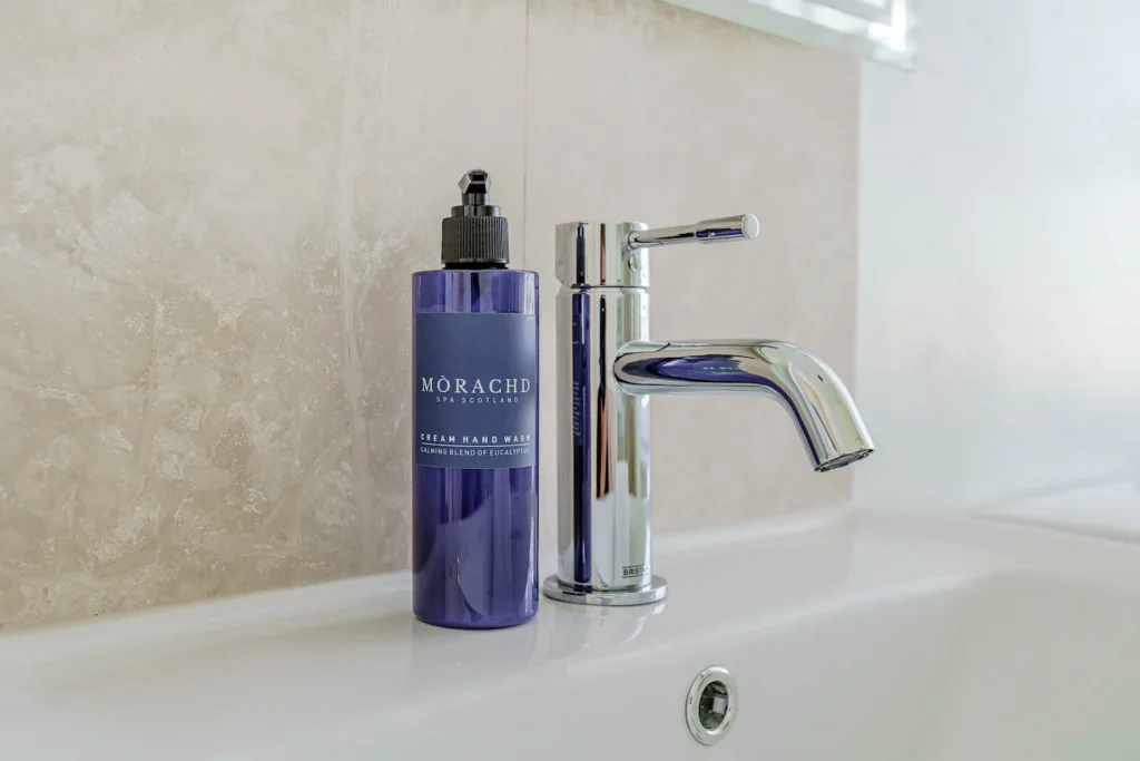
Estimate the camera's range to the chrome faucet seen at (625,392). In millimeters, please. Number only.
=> 737
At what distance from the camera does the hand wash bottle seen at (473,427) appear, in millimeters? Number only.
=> 675
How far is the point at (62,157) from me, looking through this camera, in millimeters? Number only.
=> 650
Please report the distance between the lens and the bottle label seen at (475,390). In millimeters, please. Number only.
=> 677
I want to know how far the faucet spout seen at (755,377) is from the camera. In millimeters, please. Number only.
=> 658
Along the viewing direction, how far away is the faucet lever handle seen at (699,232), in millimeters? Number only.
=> 697
